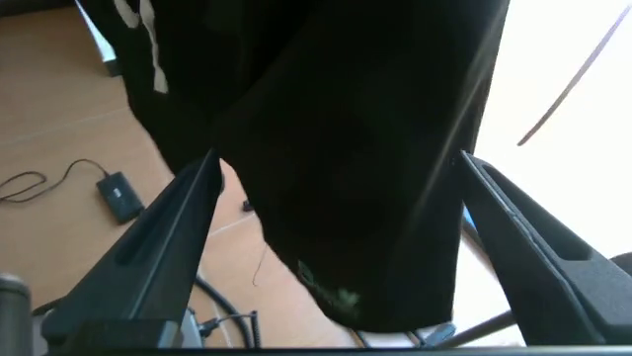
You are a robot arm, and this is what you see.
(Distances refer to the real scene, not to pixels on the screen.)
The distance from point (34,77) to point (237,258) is 155 centimeters.
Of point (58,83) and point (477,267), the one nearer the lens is point (477,267).
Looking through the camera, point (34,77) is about 167 centimeters away.
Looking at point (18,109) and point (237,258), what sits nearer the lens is point (237,258).
